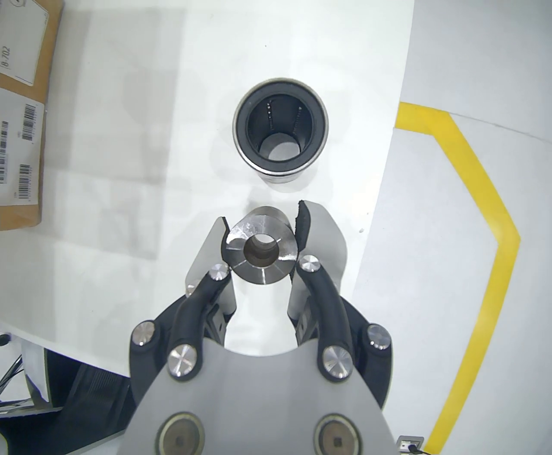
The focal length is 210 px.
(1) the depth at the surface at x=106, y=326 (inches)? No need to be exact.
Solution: approx. 8 in
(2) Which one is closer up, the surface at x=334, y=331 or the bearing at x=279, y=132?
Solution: the surface at x=334, y=331
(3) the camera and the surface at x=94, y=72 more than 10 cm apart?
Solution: yes
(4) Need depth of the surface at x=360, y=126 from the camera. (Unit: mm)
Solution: approx. 163 mm
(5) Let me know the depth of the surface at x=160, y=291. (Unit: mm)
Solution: approx. 198 mm
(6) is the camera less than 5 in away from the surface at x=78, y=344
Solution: no
